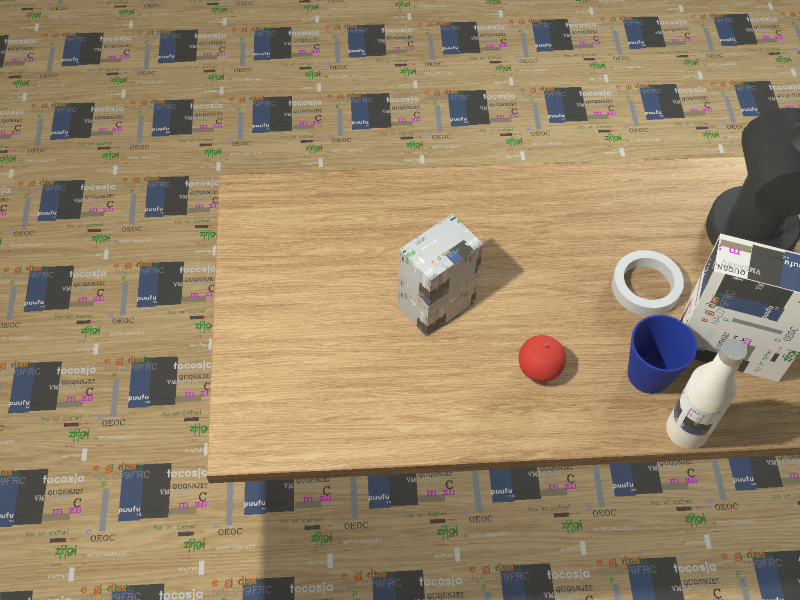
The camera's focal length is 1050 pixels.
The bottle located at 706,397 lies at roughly 134 cm from the camera.
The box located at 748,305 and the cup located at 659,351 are 17 cm apart.
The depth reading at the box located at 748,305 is 139 cm.
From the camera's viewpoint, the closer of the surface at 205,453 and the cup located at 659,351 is the cup located at 659,351.
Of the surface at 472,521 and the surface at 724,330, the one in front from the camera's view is the surface at 724,330.
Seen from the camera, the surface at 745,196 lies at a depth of 156 cm.
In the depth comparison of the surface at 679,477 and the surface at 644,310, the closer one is the surface at 644,310.
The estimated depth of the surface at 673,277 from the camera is 158 cm.
